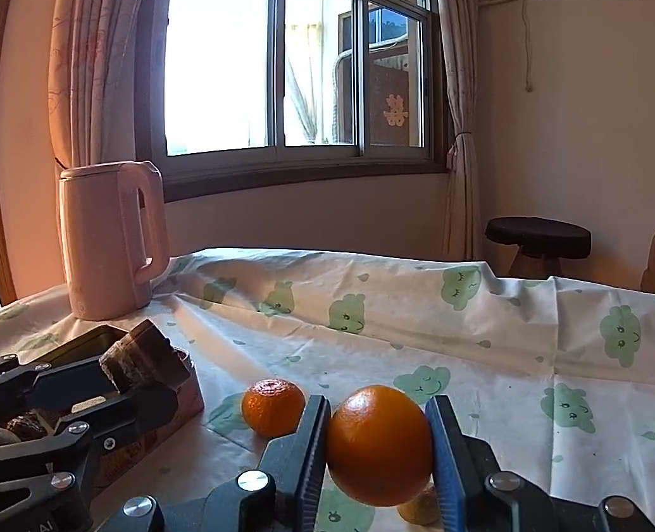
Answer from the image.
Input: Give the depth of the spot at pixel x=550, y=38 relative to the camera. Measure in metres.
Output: roughly 1.852 metres
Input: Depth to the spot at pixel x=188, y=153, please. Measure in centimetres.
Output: roughly 131.6 centimetres
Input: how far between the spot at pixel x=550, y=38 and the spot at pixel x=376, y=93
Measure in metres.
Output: roughly 1.232 metres
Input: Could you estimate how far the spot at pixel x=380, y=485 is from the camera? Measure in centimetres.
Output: roughly 9.1 centimetres
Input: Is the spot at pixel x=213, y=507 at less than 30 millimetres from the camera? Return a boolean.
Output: false
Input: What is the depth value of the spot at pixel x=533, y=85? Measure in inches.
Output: roughly 80.2 inches
